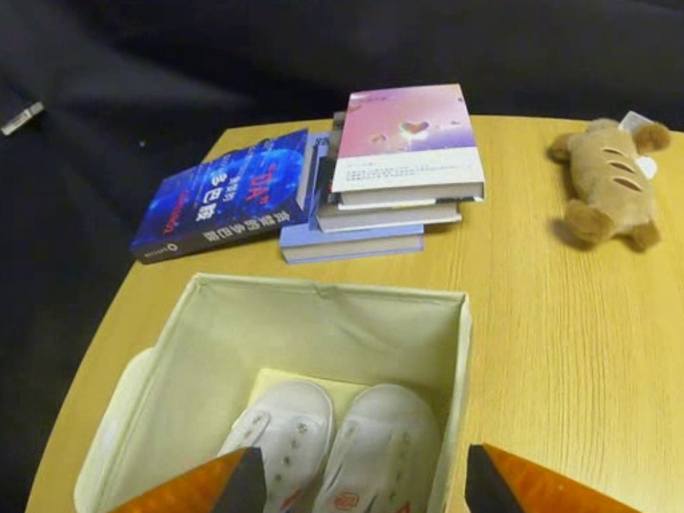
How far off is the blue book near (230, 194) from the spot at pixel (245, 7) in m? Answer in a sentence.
The direct distance between the spot at pixel (245, 7) and the blue book near (230, 194) works out to 0.398 m.
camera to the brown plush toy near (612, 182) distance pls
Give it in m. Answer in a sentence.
The z-distance from the camera to the brown plush toy near (612, 182) is 0.414 m.
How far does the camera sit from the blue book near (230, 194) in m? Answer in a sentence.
Relative to the camera, the blue book near (230, 194) sits at a depth of 0.546 m.
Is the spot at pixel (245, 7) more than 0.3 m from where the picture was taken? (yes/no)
Yes.
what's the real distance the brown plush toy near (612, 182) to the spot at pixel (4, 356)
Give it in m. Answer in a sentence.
The segment joining the brown plush toy near (612, 182) and the spot at pixel (4, 356) has a length of 1.035 m.
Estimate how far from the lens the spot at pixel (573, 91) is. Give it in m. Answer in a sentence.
In this image, the depth of the spot at pixel (573, 91) is roughly 0.616 m.
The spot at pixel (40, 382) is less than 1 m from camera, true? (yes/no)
Yes.
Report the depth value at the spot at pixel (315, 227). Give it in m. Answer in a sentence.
In camera coordinates, the spot at pixel (315, 227) has a depth of 0.496 m.
